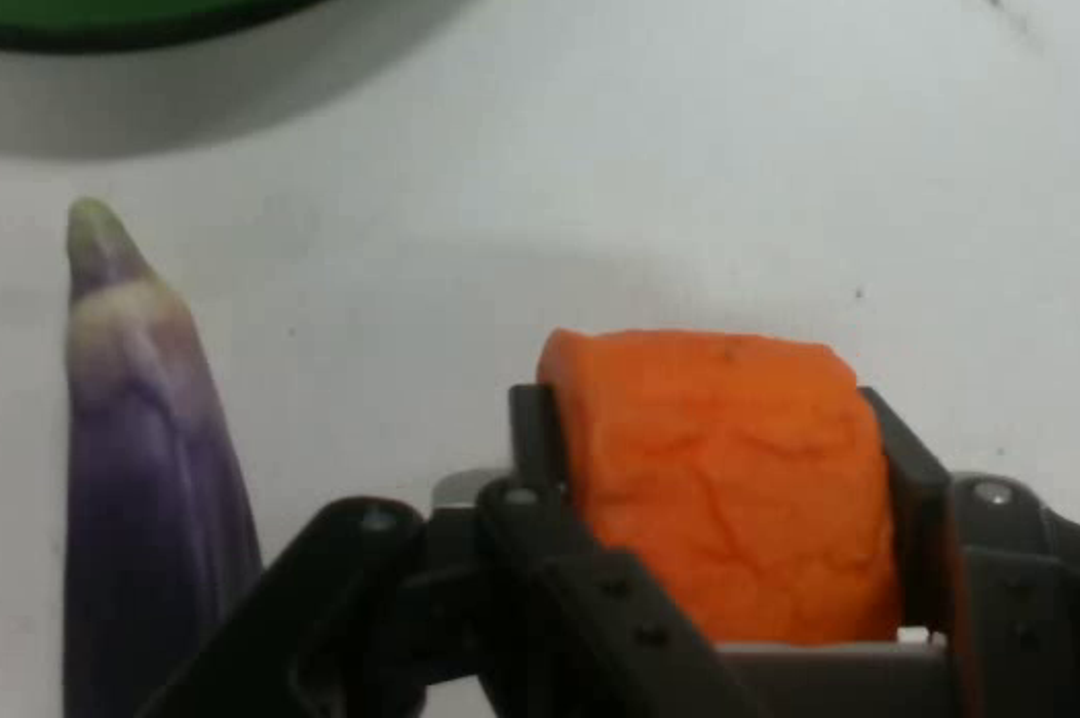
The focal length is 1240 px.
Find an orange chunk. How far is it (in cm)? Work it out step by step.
Location: (725, 481)
Opposite edges: (571, 487), (888, 487)
Size in the image = 888 - 571 = 317 px
Physical size ~ 3.8 cm
Depth = focal length * physical size / size in the image = 1240 * 3.8 / 317 = 14.9 cm
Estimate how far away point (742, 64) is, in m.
0.26
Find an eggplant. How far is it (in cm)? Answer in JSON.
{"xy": [146, 472], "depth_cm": 23.3}
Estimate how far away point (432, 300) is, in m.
0.25
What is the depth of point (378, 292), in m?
0.25
